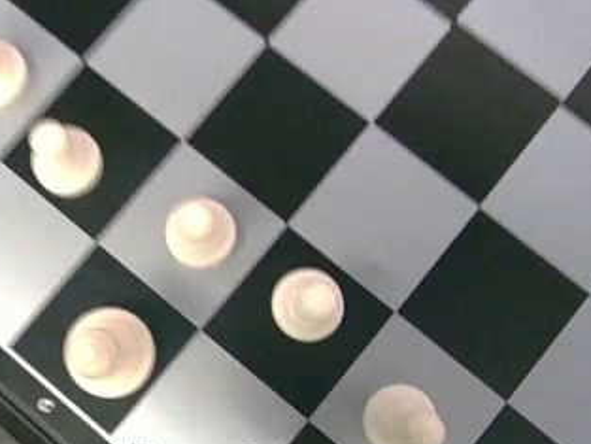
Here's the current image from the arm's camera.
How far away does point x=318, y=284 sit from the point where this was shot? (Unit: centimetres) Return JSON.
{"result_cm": 16.5}
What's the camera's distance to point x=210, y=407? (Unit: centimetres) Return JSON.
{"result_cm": 16.5}
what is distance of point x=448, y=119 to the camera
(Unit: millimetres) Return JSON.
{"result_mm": 182}
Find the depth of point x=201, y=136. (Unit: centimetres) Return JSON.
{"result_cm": 17.5}
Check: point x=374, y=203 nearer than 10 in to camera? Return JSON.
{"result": true}
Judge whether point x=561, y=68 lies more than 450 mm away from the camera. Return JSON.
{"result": false}
